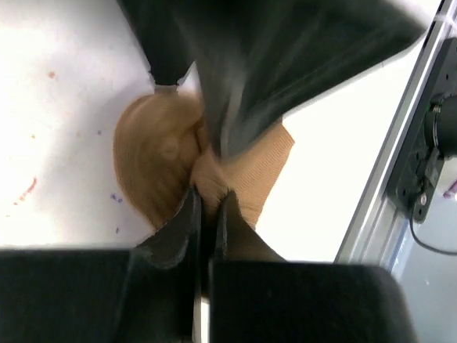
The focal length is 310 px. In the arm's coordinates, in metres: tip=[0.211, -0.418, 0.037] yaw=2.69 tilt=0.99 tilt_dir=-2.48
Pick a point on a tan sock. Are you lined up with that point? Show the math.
Tan sock: pixel (160, 156)
Where the gripper would land if it went straight down: (190, 187)
Offset right in the picture: about -0.024 m
Offset up in the picture: about 0.017 m
Picture right, in the arm's axes = (cos(yaw), sin(yaw)) = (cos(2.69), sin(2.69)) = (-0.900, 0.436)
Picture up, in the arm's axes = (-sin(yaw), cos(yaw)) = (-0.436, -0.900)
Move = offset right * picture right + offset up * picture up = -0.024 * (-0.900, 0.436) + 0.017 * (-0.436, -0.900) = (0.014, -0.026) m
Goal = tip + move = (0.211, -0.418) + (0.014, -0.026) = (0.225, -0.444) m
Distance to move = sqrt(0.014^2 + (-0.026)^2) = 0.030 m
Lined up (within 0.02 m)? 0.030 >= 0.02, so no
